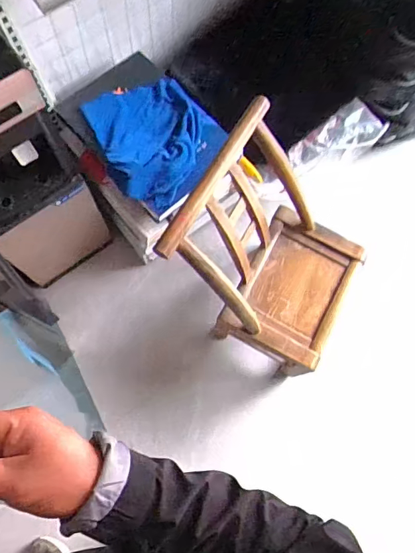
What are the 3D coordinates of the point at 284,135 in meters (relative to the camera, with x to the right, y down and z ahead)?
(0.240, -0.437, 1.372)

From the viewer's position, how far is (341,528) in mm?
417

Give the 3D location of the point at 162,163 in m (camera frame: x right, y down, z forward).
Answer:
(-0.119, -0.296, 1.155)

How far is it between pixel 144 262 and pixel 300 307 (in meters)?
0.600

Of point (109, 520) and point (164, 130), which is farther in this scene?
point (164, 130)

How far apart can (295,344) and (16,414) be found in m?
0.935

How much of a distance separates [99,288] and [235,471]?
0.751 m

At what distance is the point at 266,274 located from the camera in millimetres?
1259

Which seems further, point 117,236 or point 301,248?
point 117,236

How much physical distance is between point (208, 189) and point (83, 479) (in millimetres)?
661

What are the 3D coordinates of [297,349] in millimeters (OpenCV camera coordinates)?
(243, 196, 1194)

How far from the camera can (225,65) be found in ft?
4.281

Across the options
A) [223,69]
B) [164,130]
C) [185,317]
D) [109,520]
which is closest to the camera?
[109,520]

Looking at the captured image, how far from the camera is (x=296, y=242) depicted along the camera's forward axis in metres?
1.252

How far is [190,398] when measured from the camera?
1.445 meters

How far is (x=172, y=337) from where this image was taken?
1.495m

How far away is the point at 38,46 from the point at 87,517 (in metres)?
1.096

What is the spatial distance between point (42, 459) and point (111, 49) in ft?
3.928

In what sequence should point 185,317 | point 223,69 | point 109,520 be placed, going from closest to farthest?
point 109,520, point 223,69, point 185,317

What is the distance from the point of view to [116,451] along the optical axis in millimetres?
379

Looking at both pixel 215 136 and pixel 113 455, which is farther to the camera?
pixel 215 136

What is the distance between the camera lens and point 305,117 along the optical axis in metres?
1.345

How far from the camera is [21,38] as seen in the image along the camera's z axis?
1.040 m
